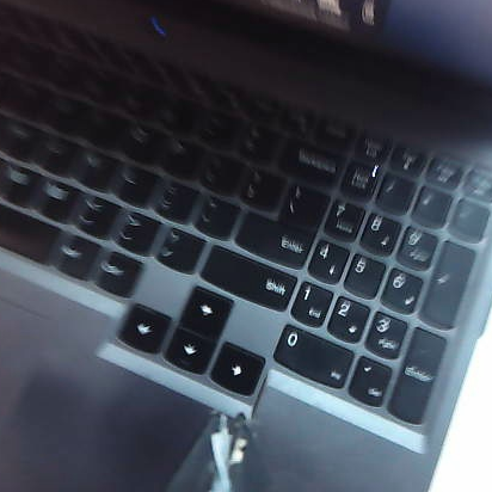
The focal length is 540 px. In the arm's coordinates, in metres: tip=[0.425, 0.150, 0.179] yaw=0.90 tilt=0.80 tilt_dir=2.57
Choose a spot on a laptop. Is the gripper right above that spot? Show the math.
Laptop: at (209, 163)
Where the gripper would land: (288, 375)
Gap right in the image ≈ -0.035 m
Gap up in the image ≈ 0.088 m
Image right, in the arm's axes = (cos(yaw), sin(yaw)) = (cos(0.90), sin(0.90)) = (0.622, 0.783)
Image up, in the arm's axes = (-sin(yaw), cos(yaw)) = (-0.783, 0.622)
Move = gap right * image right + gap up * image up = -0.035 * (0.622, 0.783) + 0.088 * (-0.783, 0.622) = (-0.091, 0.027) m
Target = tip + move = (0.425, 0.150) + (-0.091, 0.027) = (0.334, 0.177) m
Distance to move = sqrt((-0.091)^2 + 0.027^2) = 0.095 m
Lined up (within 0.02 m)? 0.095 >= 0.02, so no
